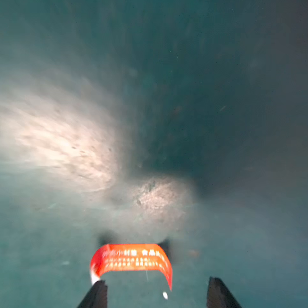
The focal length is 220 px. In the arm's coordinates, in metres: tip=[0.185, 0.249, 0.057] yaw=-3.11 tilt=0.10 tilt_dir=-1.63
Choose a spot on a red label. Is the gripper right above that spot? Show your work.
Red label: pixel (132, 260)
Where the gripper would land: (153, 234)
Offset right in the picture ≈ -0.015 m
Offset up in the picture ≈ -0.019 m
Picture right, in the arm's axes = (cos(yaw), sin(yaw)) = (cos(-3.11), sin(-3.11)) = (-1.000, -0.032)
Picture up, in the arm's axes = (-sin(yaw), cos(yaw)) = (0.032, -1.000)
Move = offset right * picture right + offset up * picture up = -0.015 * (-1.000, -0.032) + (-0.019) * (0.032, -1.000) = (0.014, 0.019) m
New position = tip + move = (0.185, 0.249) + (0.014, 0.019) = (0.199, 0.268) m
Distance to move = sqrt(0.014^2 + 0.019^2) = 0.024 m
Lined up (within 0.02 m)? 0.024 >= 0.02, so no
